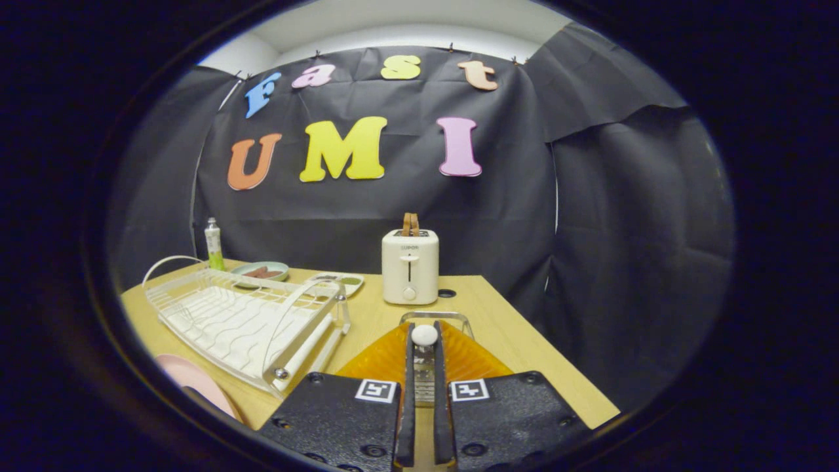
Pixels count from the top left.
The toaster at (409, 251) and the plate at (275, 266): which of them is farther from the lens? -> the plate
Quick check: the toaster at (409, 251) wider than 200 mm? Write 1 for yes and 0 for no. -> 0
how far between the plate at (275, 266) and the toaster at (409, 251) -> It's about 22.2 in.
